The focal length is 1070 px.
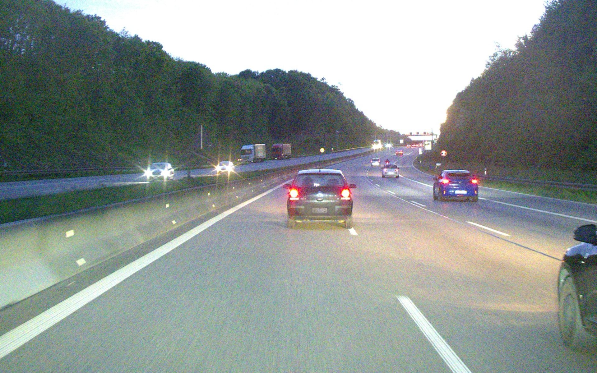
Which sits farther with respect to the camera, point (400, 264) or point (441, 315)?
point (400, 264)

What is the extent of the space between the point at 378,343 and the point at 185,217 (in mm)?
17336

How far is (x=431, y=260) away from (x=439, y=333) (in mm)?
7625

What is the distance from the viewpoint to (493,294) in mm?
12914

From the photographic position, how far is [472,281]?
14.3 m

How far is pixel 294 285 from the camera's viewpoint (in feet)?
44.5

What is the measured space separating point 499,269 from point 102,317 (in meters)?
7.40

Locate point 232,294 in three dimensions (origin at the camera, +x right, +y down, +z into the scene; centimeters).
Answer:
(-75, 130, 1253)

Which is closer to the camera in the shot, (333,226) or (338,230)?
(338,230)

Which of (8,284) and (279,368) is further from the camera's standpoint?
(8,284)

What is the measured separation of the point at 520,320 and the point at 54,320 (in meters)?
4.59

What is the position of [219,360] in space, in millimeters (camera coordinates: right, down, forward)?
(-607, 1379, 8338)

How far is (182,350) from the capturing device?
870 cm

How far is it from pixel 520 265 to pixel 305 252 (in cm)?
378

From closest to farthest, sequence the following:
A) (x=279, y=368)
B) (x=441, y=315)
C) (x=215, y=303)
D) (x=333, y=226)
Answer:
1. (x=279, y=368)
2. (x=441, y=315)
3. (x=215, y=303)
4. (x=333, y=226)

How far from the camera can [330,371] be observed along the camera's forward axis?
7.92m

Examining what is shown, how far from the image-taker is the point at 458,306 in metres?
11.7

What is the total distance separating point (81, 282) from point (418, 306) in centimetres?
439

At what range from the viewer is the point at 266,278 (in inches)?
567

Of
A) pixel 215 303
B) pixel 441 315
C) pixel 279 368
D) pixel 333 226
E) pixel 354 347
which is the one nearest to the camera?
pixel 279 368

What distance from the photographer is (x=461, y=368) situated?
813 cm

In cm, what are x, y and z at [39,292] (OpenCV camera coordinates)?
(-293, 124, 1213)

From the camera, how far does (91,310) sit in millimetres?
10936
